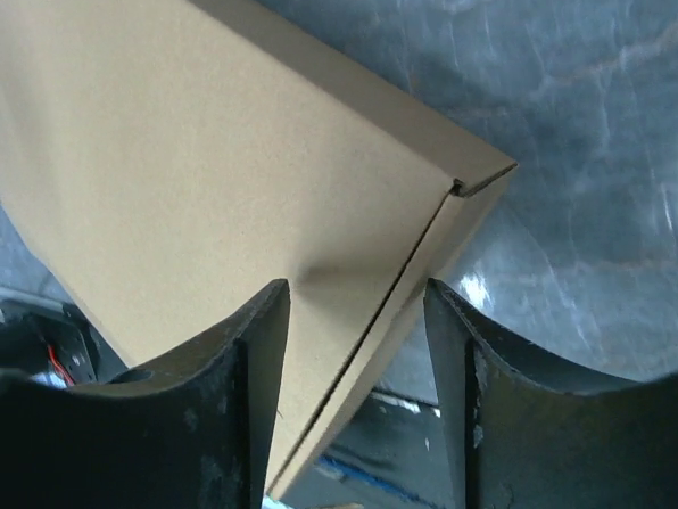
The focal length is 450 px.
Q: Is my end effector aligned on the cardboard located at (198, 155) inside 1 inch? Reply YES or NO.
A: NO.
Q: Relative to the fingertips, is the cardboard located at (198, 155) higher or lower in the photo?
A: The cardboard located at (198, 155) is higher in the photo.
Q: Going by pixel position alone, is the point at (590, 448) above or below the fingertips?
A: In the image, the point at (590, 448) is below the fingertips.
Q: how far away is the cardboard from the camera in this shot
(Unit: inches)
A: 6.5 inches or so.
